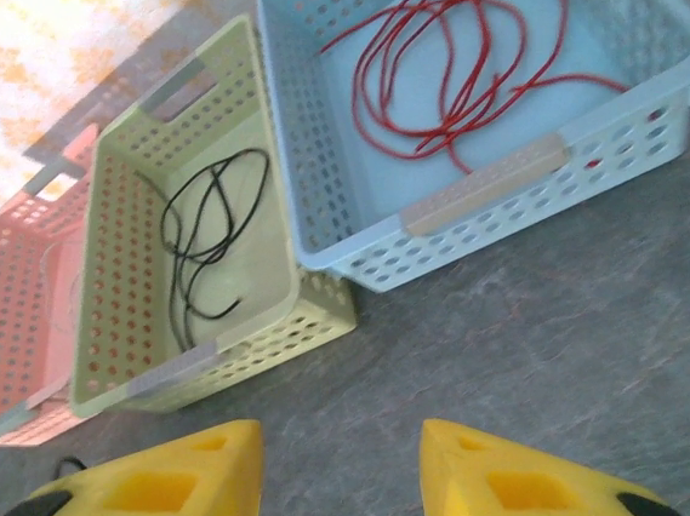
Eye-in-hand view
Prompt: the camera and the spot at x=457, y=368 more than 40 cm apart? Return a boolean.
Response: False

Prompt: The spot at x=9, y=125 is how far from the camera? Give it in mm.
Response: Around 573 mm

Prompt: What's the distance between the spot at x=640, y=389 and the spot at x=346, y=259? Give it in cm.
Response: Around 16 cm

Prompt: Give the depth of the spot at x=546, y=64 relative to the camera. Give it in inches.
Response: Around 12 in

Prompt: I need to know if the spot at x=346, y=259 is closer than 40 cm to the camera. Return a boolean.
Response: True

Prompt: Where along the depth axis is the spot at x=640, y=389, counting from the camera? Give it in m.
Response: Around 0.23 m

